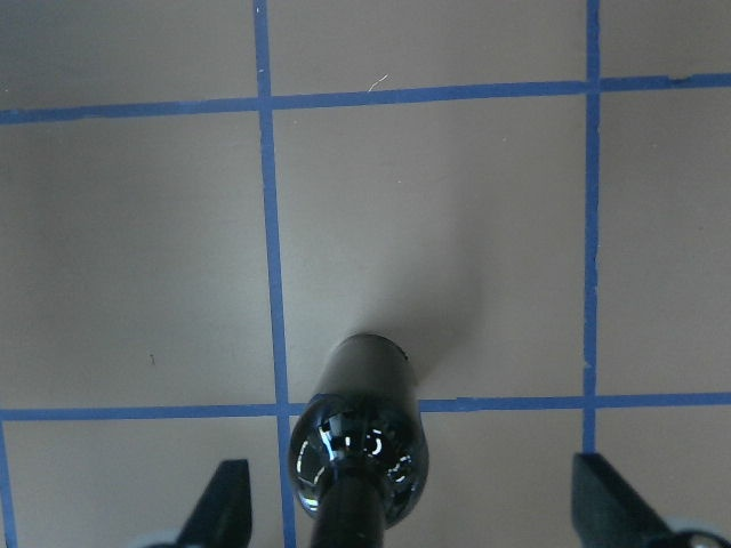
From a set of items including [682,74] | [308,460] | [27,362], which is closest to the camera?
[308,460]

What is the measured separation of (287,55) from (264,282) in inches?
6.74

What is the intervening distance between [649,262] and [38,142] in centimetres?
47.5

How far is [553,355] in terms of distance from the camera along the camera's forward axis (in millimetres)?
407

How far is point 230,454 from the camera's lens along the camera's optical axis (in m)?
0.428

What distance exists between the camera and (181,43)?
392 mm

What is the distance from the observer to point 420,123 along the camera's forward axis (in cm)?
39.1

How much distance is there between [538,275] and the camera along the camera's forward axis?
1.313 feet

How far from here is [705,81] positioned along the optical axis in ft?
1.243

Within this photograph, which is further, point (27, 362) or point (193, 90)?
point (27, 362)

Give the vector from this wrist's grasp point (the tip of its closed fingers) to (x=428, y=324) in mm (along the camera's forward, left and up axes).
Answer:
(249, -33, 18)

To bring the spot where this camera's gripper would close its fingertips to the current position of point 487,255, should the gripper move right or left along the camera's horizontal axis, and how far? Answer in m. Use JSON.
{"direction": "right", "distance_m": 0.076}

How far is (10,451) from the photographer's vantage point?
43.7 centimetres

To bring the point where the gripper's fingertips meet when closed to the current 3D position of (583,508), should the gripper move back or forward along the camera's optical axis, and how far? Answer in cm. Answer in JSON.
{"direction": "back", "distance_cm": 2.2}

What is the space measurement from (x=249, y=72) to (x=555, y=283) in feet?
0.916

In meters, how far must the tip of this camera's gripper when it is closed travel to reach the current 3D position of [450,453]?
0.279

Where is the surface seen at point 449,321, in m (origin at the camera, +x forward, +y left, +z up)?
(0.407, -0.060, -0.039)

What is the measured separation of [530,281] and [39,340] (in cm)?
39.3

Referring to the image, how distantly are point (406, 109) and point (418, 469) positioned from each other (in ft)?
0.834

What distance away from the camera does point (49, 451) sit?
17.14 inches

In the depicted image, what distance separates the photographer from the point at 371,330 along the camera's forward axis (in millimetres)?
411

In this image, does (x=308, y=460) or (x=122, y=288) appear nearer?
(x=308, y=460)

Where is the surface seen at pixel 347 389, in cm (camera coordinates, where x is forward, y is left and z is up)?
(28.0, 1.3, -6.3)

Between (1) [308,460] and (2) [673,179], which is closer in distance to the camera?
(1) [308,460]

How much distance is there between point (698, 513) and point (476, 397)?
20.0cm

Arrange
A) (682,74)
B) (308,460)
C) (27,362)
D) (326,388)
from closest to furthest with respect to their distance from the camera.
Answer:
1. (308,460)
2. (326,388)
3. (682,74)
4. (27,362)

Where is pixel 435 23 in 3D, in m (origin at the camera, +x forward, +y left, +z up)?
(0.383, -0.046, 0.180)
